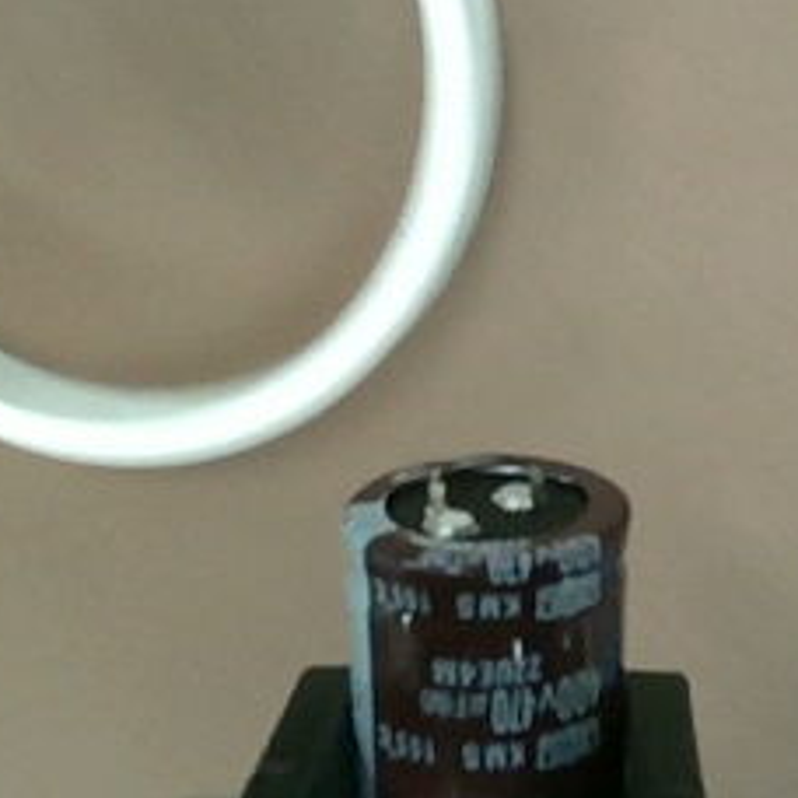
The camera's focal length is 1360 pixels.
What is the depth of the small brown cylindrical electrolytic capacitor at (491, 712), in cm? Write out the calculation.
Real size ≈ 2.8 cm
Edges: (358, 712), (624, 712)
Size in pixels = 624 - 358 = 266 px
Depth = focal length * real size / size in pixels = 1360 * 2.8 / 266 = 14.3 cm
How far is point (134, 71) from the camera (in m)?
0.300
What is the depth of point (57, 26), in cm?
30.0
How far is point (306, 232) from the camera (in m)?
0.303
